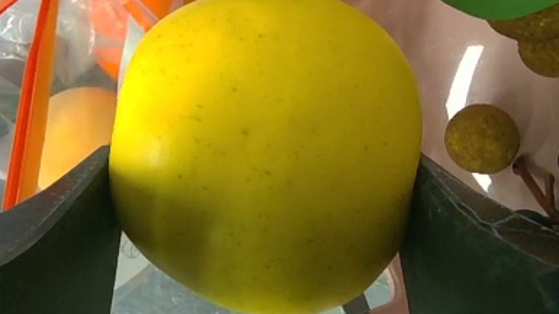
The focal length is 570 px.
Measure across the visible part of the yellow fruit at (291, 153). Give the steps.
Real size ~ 6.4 cm
Edge pixels: (116, 125), (413, 174)
Apparent size = sqrt((413 - 116)**2 + (174 - 125)**2) = 301 px
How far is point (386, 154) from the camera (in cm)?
11.5
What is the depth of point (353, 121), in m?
0.112
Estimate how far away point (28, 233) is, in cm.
8.9
